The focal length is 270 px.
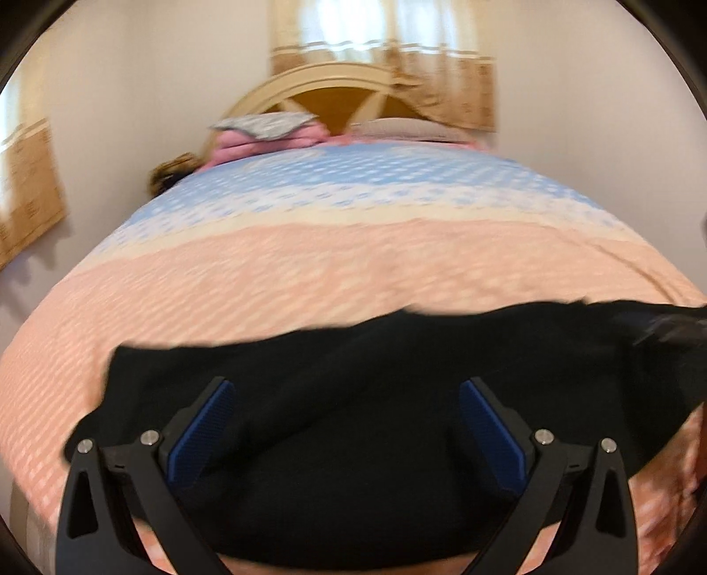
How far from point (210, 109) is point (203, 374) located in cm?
197.0

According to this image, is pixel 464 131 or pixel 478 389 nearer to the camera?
pixel 478 389

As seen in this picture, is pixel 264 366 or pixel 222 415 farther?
pixel 264 366

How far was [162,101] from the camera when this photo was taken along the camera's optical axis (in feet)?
4.026

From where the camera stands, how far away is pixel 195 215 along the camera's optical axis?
49.1 cm

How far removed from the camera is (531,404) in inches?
4.63

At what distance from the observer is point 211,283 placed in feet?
0.934

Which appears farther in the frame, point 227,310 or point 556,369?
point 227,310

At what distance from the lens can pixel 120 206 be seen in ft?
4.089

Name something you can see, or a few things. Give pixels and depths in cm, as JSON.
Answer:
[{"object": "cream headboard", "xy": [327, 84], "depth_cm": 130.7}]

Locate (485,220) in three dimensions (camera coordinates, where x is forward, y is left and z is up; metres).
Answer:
(0.372, -0.221, 0.127)

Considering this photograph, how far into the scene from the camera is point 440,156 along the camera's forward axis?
34.07 inches

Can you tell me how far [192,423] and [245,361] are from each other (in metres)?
0.099

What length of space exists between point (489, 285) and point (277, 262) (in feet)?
0.756

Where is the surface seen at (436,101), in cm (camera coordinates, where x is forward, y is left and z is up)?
(134.1, -60.0, 130.9)

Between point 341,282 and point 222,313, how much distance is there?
4.76 inches

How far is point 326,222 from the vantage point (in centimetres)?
38.5

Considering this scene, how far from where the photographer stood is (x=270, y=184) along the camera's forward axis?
603 mm
